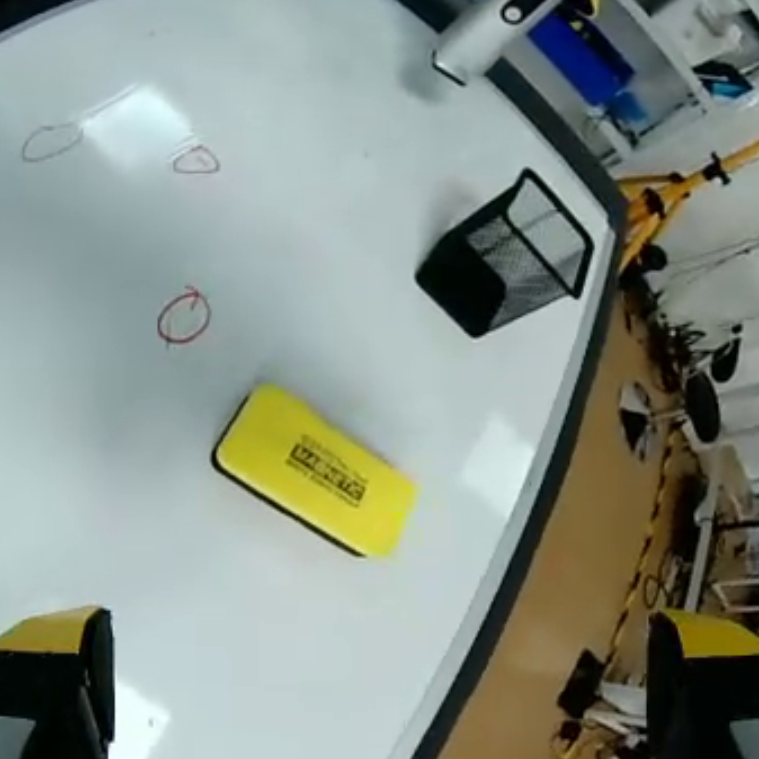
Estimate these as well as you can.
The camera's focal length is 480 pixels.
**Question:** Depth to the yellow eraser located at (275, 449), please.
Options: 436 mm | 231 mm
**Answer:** 231 mm

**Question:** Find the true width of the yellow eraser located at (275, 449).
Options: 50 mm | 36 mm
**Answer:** 50 mm

